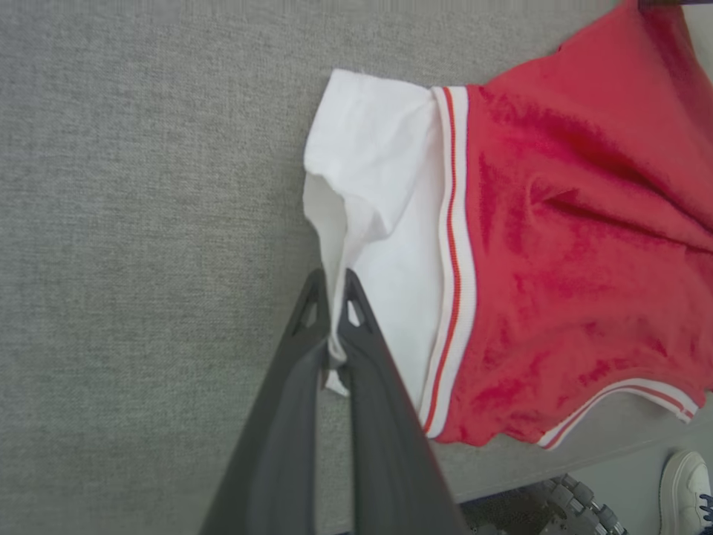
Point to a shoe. (688,490)
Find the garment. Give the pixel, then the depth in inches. (588,244), 8.3 inches
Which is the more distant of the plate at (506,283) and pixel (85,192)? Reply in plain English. I can't spot any plate.
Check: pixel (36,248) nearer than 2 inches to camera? no
